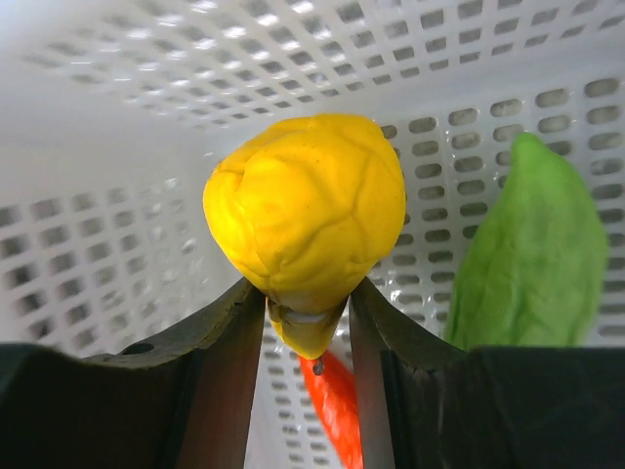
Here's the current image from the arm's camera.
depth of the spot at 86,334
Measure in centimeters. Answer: 14.8 cm
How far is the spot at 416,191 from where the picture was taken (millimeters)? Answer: 166 mm
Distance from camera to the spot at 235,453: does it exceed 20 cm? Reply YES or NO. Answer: NO
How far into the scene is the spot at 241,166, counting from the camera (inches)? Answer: 4.0 in
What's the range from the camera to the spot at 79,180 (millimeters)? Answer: 142 mm
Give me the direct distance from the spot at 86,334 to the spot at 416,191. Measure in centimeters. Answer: 14.6 cm
